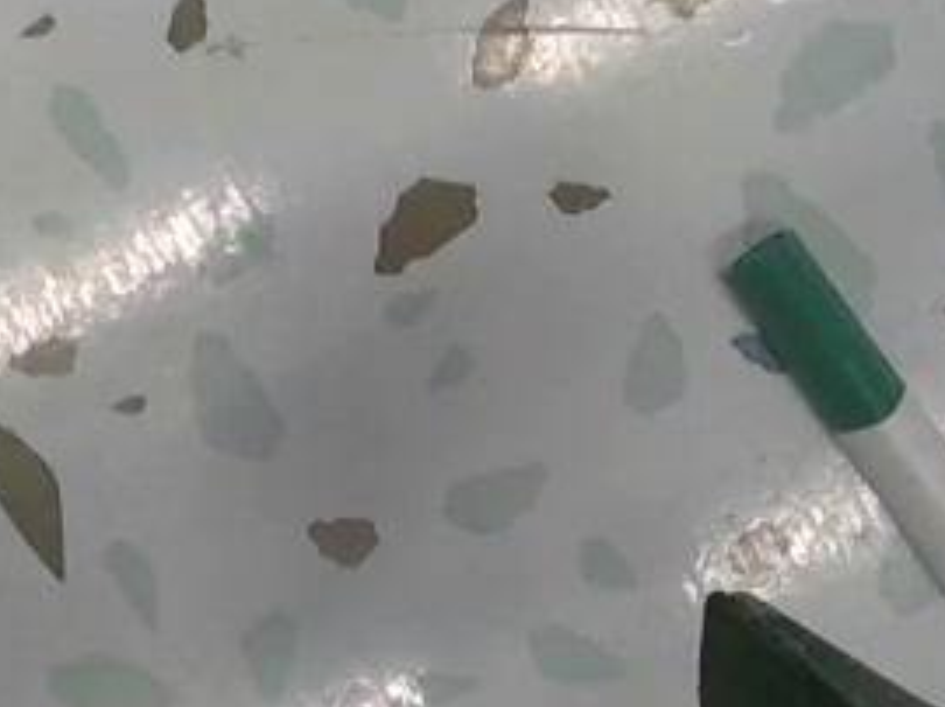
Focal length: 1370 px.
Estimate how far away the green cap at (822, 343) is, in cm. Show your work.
Physical size ~ 3.2 cm
Edge pixels: (753, 247), (877, 420)
Size in pixels = sqrt((877 - 753)**2 + (420 - 247)**2) = 213 px
Depth = focal length * physical size / size in pixels = 1370 * 3.2 / 213 = 20.6 cm
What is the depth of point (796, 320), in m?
0.20
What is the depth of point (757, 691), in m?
0.12
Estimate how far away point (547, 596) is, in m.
0.22
